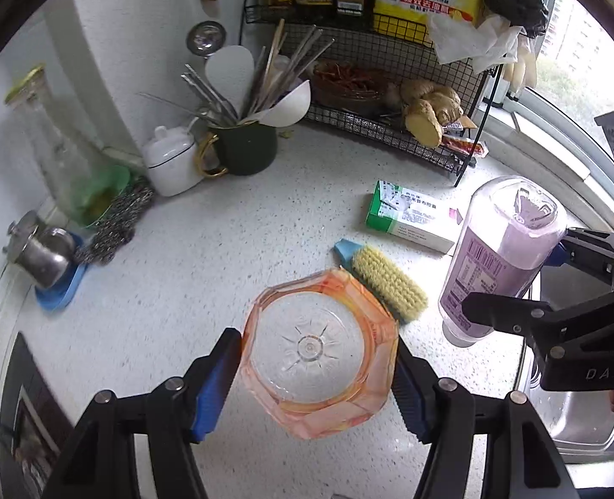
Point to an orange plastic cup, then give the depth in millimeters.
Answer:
(318, 353), 105 millimeters

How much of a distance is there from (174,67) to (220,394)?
39.2cm

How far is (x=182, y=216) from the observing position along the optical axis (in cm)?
30.8

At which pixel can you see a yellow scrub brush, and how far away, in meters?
(386, 280), 0.235 meters

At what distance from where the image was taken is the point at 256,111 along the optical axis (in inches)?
11.29

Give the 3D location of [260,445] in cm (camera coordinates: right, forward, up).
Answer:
(-4.2, 18.3, -17.5)

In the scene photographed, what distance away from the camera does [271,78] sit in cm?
28.4

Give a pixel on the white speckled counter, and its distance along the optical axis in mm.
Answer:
(203, 250), 283 mm

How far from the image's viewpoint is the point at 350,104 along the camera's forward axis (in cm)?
33.7

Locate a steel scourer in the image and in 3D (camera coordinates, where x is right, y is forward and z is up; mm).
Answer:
(118, 221), at (-245, 272, 40)

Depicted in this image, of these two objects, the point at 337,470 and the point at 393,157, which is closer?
the point at 337,470

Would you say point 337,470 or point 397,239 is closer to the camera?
point 337,470

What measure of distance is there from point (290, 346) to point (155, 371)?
20.1 cm

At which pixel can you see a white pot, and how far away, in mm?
(173,165), 280 mm

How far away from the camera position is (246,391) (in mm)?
209

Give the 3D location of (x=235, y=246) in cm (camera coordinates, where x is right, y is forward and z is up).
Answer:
(-8.0, 28.4, 0.4)

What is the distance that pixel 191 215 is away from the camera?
1.013ft

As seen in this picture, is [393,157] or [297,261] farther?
[393,157]

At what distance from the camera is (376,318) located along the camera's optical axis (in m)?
0.105

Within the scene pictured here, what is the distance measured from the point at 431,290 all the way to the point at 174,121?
413 millimetres

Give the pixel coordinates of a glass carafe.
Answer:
[58, 148]

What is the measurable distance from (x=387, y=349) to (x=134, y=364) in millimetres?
264

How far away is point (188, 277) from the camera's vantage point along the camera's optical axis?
266 mm
